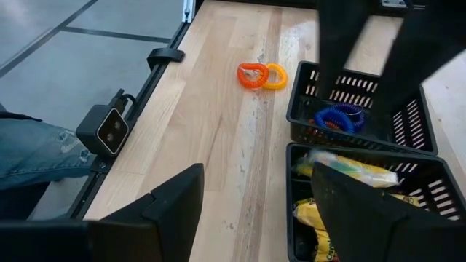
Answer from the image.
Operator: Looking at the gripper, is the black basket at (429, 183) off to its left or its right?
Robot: right
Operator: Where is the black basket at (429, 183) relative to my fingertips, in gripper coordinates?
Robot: 18.7 centimetres to the right, 7.5 centimetres down, 10.7 centimetres forward
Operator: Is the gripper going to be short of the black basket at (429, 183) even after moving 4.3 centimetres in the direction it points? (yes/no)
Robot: Yes
